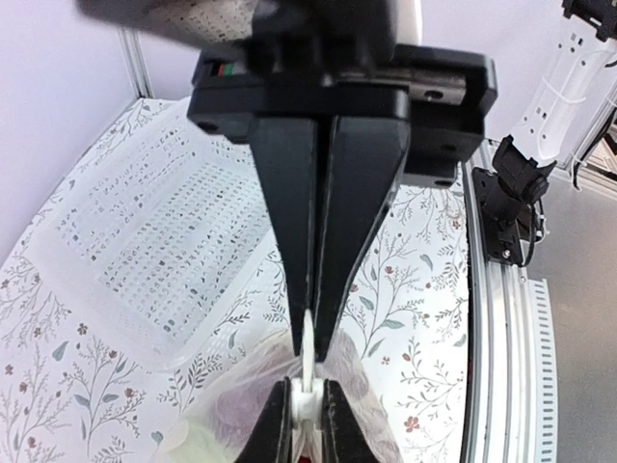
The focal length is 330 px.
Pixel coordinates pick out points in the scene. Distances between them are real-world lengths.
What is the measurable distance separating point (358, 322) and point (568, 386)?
31.8cm

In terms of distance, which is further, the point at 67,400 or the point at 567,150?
the point at 567,150

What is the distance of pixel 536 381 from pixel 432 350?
0.524ft

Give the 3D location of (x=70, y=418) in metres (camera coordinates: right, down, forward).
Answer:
(-0.276, 0.224, 0.272)

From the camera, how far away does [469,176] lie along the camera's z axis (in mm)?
537

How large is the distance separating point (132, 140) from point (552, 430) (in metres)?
0.823

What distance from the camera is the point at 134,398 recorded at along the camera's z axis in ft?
0.986

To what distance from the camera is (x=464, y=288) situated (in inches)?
15.87

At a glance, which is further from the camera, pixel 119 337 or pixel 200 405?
pixel 119 337

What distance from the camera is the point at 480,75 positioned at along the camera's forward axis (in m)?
0.080

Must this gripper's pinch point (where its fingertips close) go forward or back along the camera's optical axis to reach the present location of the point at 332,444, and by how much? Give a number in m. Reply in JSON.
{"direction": "back", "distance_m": 0.030}

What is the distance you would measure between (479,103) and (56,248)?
55.1cm

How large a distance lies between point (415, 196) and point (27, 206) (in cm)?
66.9

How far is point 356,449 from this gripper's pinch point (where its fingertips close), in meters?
0.036

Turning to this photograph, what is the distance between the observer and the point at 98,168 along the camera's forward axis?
20.16 inches

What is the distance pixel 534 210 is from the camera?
18.90 inches

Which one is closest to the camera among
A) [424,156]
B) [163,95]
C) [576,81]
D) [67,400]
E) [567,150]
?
[424,156]

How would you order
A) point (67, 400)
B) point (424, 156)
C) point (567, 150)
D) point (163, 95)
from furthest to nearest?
point (163, 95)
point (567, 150)
point (67, 400)
point (424, 156)

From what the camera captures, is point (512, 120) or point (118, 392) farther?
point (512, 120)

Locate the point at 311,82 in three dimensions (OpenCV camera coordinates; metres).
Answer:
(0.002, -0.041, 0.088)

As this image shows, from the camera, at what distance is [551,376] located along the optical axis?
0.322 metres

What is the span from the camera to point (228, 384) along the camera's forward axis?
316 millimetres

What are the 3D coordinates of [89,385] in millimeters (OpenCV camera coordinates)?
(-257, 187, 301)

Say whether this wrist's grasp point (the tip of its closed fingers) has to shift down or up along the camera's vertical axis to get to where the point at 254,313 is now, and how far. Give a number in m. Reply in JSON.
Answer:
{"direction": "down", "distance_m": 0.050}

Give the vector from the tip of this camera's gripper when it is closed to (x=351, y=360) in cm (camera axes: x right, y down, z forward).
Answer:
(5.1, 9.7, 25.2)

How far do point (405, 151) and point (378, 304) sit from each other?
330 mm

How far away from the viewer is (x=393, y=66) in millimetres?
85
